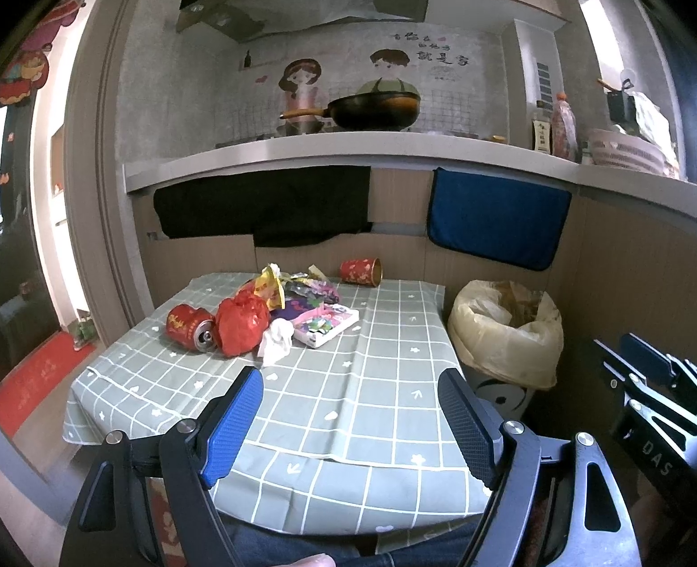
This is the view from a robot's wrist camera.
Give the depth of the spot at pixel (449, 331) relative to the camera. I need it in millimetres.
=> 488 millimetres
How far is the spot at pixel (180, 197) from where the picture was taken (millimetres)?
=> 665 millimetres
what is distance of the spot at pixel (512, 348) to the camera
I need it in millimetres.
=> 378 millimetres
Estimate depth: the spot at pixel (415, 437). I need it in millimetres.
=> 253 millimetres
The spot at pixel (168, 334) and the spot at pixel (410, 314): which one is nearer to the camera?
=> the spot at pixel (168, 334)
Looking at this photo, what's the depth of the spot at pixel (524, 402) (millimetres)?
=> 428 millimetres
